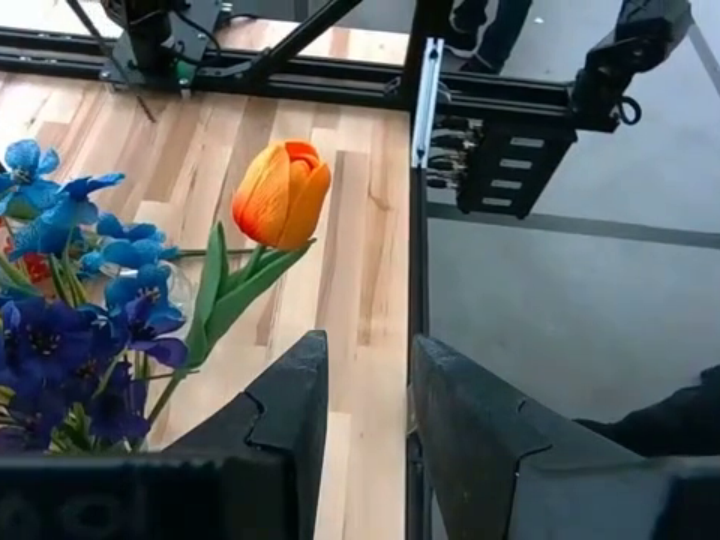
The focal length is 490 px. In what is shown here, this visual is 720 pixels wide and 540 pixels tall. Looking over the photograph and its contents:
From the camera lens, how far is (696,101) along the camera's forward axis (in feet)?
7.81

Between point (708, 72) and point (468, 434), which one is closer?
point (468, 434)

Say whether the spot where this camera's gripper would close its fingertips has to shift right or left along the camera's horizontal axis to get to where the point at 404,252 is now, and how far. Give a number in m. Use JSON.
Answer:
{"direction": "right", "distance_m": 0.046}

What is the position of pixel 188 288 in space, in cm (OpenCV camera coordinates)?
(-17.9, 1.9, 49.4)

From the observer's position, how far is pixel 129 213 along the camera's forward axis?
1.801 ft

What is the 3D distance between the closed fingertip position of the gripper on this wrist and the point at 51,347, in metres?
0.14

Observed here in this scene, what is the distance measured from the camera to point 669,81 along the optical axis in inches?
96.40

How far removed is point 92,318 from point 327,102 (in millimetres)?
554

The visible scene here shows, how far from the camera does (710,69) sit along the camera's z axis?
8.322 feet

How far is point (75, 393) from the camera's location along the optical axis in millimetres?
192

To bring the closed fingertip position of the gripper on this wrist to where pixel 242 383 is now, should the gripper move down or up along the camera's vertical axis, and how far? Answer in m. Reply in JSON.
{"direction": "down", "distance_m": 0.088}

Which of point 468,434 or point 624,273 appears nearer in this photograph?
point 468,434

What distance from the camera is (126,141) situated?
0.61 metres

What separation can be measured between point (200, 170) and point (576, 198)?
1708 mm

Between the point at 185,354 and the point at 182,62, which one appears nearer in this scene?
the point at 185,354

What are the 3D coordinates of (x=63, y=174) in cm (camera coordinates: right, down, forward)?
(-36.2, -11.7, 57.0)

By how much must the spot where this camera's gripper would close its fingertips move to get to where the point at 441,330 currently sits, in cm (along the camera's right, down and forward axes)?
(25.0, 17.1, 143.7)

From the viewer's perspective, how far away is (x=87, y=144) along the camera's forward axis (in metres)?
0.60

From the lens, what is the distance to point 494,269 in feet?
5.59

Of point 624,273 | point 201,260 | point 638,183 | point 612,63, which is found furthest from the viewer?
point 638,183

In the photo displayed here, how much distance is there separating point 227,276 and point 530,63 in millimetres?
2466

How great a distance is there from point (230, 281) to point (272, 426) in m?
0.16

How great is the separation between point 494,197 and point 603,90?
0.22m

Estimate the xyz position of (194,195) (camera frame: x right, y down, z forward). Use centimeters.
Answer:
(-19.9, -8.9, 57.2)

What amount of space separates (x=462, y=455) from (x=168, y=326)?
14.6cm

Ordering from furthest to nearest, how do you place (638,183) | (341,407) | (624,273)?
1. (638,183)
2. (624,273)
3. (341,407)

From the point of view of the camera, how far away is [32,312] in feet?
0.57
